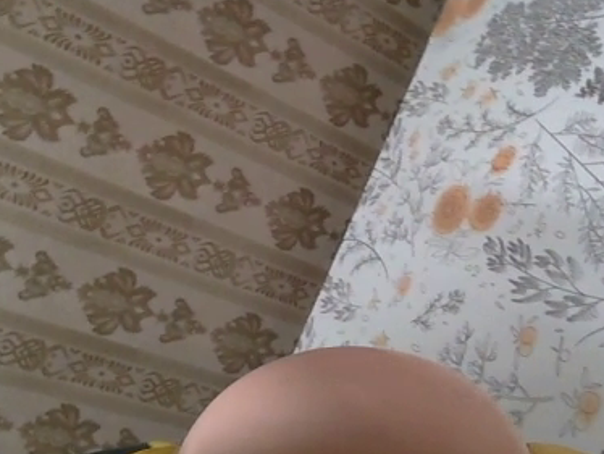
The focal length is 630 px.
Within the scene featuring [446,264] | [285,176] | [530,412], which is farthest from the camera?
[285,176]

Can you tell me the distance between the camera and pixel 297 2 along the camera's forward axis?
0.635 metres

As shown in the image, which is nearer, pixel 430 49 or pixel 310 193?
pixel 430 49

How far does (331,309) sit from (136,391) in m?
0.221

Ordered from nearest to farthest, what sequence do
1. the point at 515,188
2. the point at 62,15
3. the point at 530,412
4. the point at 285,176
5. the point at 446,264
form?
1. the point at 530,412
2. the point at 515,188
3. the point at 446,264
4. the point at 62,15
5. the point at 285,176

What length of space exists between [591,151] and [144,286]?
0.428 m

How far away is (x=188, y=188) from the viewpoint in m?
0.623

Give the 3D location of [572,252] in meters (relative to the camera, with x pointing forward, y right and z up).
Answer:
(0.345, 0.152, -0.015)

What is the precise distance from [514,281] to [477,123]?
14.9 centimetres

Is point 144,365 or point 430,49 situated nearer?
point 430,49

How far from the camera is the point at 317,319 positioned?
58.6cm

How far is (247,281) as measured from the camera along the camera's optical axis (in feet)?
2.161

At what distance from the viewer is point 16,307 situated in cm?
58.5

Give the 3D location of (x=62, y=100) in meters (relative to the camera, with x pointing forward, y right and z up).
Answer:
(0.574, -0.211, 0.111)

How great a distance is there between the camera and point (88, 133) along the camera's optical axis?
585 mm

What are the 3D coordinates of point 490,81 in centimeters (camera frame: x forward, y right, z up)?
(48.2, 14.6, 11.2)

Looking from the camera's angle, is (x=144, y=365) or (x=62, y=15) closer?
(x=62, y=15)

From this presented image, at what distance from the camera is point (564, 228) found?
1.170 ft

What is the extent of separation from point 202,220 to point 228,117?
0.343ft

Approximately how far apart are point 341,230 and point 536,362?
0.366 metres

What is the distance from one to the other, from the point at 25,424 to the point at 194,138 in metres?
0.313

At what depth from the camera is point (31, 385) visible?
0.598m

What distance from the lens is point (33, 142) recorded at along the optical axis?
570mm
